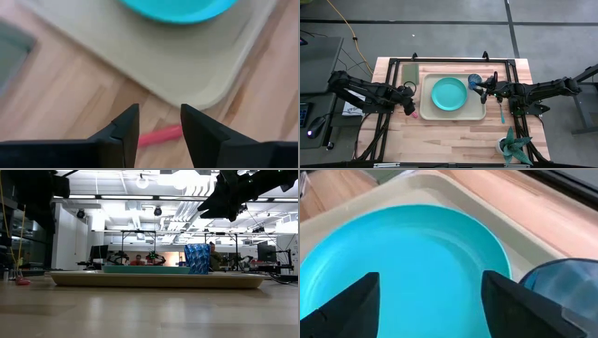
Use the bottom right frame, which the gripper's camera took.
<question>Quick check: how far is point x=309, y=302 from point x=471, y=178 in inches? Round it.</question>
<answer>They're about 13 inches apart.</answer>
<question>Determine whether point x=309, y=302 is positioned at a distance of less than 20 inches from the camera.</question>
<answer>yes</answer>
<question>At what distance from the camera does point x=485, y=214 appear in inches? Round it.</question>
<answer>I'd estimate 16 inches.</answer>
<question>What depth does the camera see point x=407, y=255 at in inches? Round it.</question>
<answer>About 15 inches.</answer>
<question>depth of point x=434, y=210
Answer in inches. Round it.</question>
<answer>That's 16 inches.</answer>
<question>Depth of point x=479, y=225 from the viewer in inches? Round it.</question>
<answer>About 14 inches.</answer>
